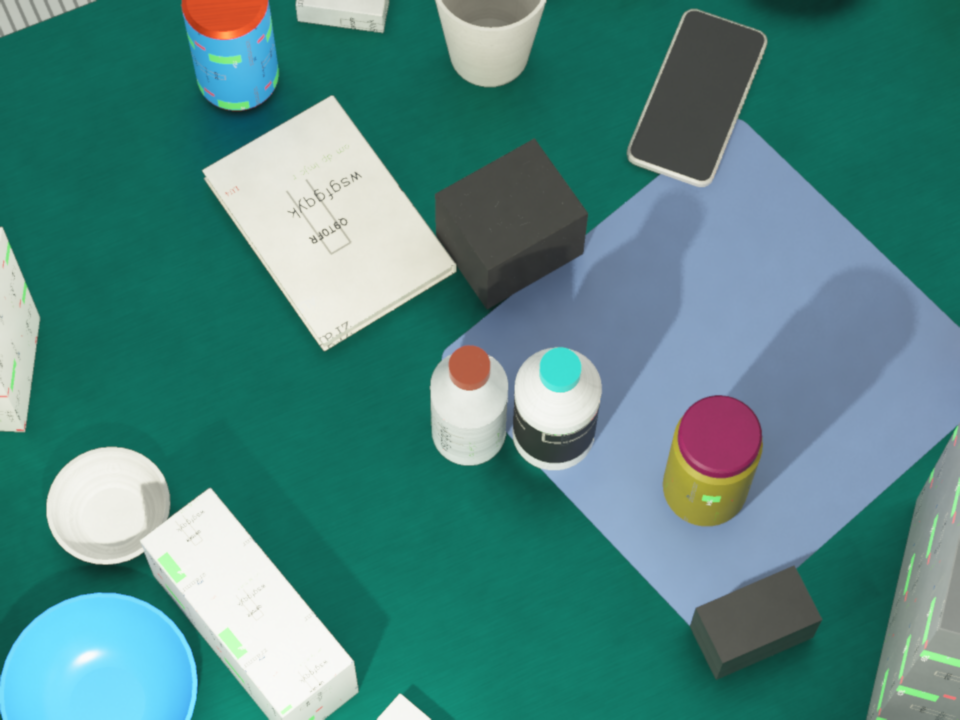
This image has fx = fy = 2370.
Between the point at [553, 142] and the bowl at [107, 504], how far is it? Give it in m.
Answer: 0.46 metres
How much distance lies between the point at [780, 273] and the point at [219, 87], point to point? Give it in m.
Answer: 0.47 metres
Where along the depth axis is the bowl at [107, 504], counting from the camera? Give it in m.
Answer: 1.78 metres
Where along the depth axis is the box at [249, 613], counting from the camera? Give it in m.
Answer: 1.66 metres
What is the distance between the camera and the bottle at [556, 408]? Give it in m.
Answer: 1.70 metres
